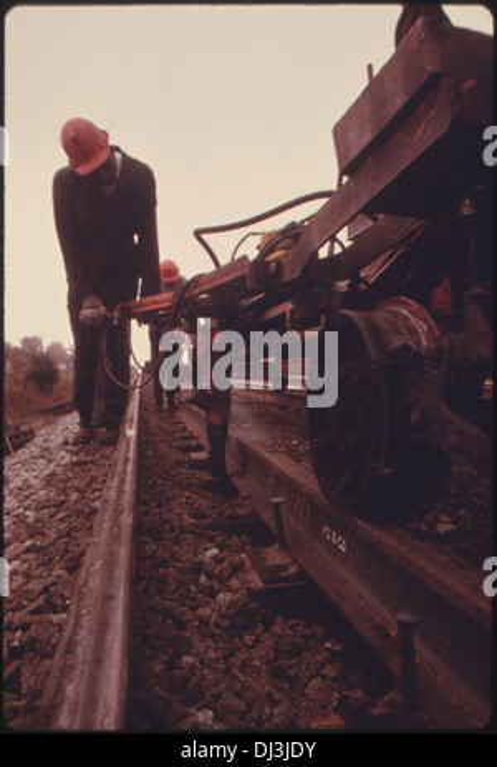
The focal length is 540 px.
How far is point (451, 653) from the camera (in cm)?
104.1
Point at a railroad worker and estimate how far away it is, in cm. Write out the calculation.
Pixel: (103, 264)
Endpoints: (103, 131), (106, 443)
Size in the image = √((106 − 103)² + (443 − 131)²) = 312 px
True size ≈ 157.7 cm
Depth = focal length × true size ÷ size in the image = 540 × 157.7 ÷ 312 = 272.9 cm
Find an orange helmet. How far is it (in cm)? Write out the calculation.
Pixel: (85, 144)
Endpoints: (73, 118), (93, 169)
Size in the image = √((93 − 73)² + (169 − 118)²) = 55 px
True size ≈ 24.8 cm
Depth = focal length × true size ÷ size in the image = 540 × 24.8 ÷ 55 = 243.5 cm
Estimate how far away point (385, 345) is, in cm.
123.5
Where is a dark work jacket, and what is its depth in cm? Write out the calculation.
Pixel: (108, 234)
Endpoints: (113, 148), (113, 308)
Size in the image = 308 − 148 = 160 px
True size ≈ 81.3 cm
Depth = focal length × true size ÷ size in the image = 540 × 81.3 ÷ 160 = 274.4 cm
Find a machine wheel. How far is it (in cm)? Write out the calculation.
Pixel: (368, 401)
Endpoints: (342, 506), (395, 299)
Size in the image = √((395 − 342)² + (506 − 299)²) = 214 px
True size ≈ 50.6 cm
Depth = focal length × true size ÷ size in the image = 540 × 50.6 ÷ 214 = 127.7 cm
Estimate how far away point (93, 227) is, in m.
2.738
